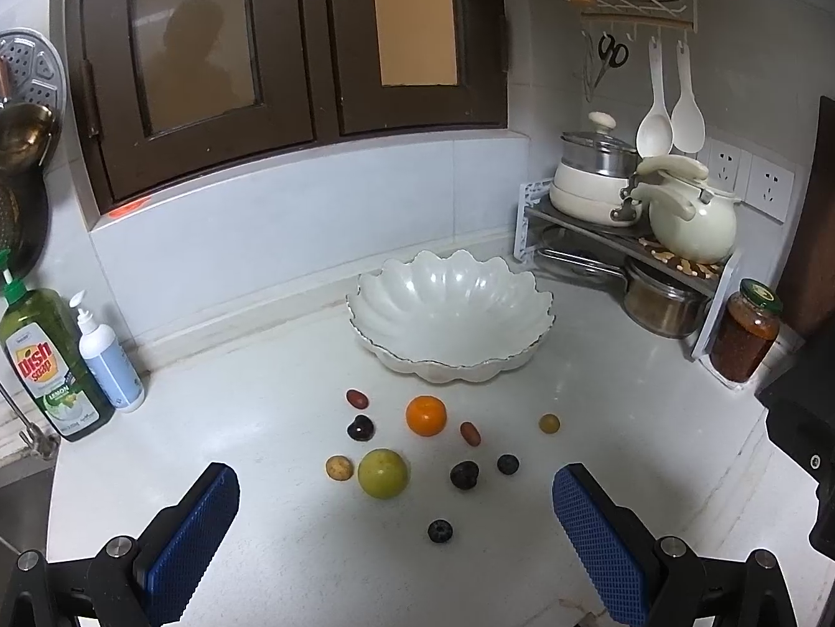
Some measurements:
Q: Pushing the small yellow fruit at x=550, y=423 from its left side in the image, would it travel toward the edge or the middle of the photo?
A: the edge
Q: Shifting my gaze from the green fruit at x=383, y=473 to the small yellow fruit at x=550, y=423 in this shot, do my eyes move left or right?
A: right
